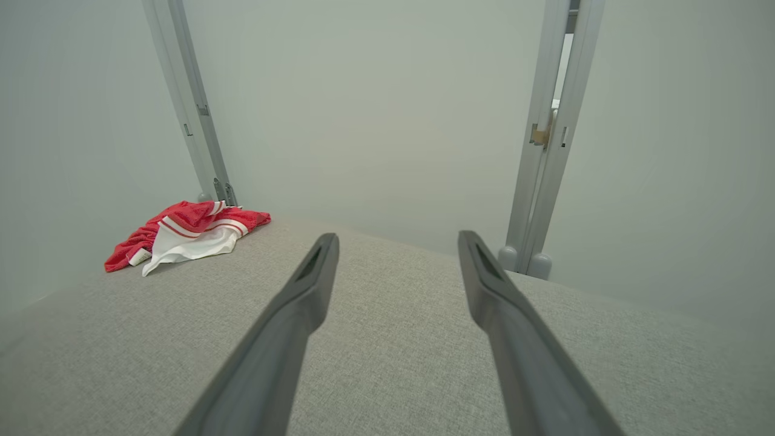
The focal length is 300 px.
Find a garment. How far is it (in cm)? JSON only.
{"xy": [195, 231], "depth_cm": 41.5}
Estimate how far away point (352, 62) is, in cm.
66.3
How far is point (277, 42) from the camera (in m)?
0.735
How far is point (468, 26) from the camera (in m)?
0.527
